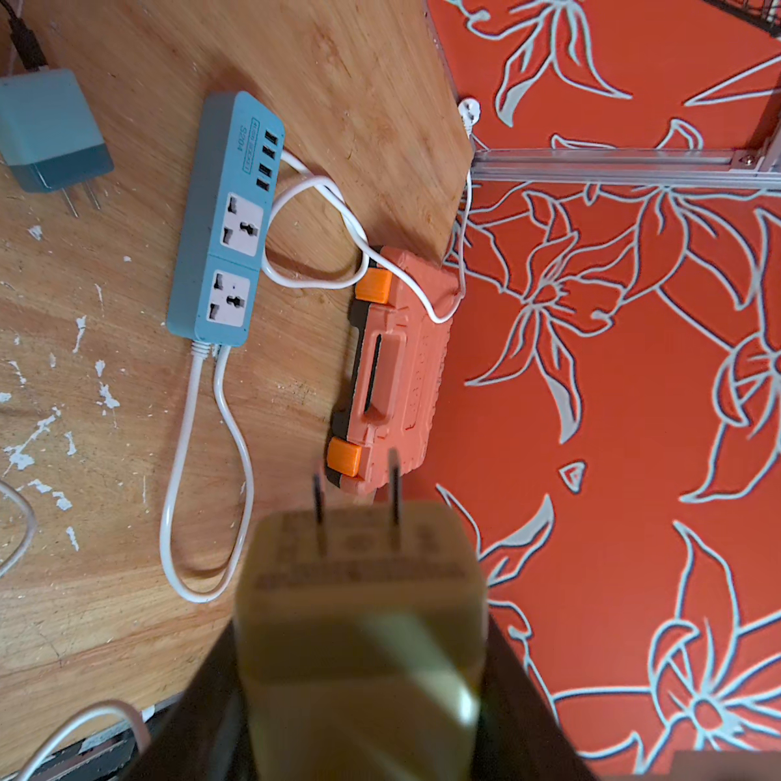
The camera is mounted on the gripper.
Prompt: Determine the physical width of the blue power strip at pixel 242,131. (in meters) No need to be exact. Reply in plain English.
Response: 0.06 meters wide.

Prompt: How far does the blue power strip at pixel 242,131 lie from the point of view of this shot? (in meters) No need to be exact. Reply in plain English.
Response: That's 0.29 meters.

